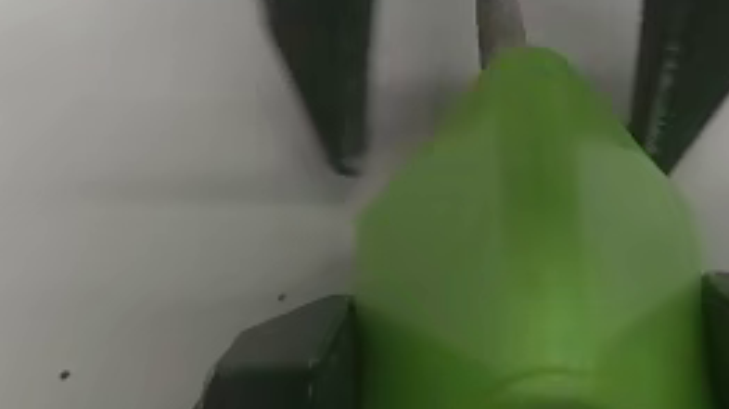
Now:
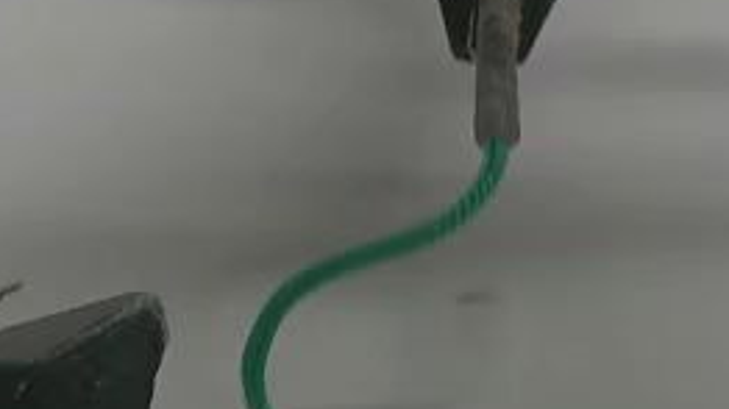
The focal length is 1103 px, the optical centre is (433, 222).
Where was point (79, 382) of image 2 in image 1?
on the gripper
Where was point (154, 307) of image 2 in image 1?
on the gripper
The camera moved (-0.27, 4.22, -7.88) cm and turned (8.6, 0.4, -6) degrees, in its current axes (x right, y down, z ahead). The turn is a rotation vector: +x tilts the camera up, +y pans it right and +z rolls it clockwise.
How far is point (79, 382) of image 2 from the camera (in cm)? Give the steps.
In image 1: it moves with the camera, so can't triangulate
Depth by eye ≈ 8.3 cm
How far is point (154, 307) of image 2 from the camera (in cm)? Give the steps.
In image 1: it moves with the camera, so can't triangulate
Depth by eye ≈ 10.6 cm
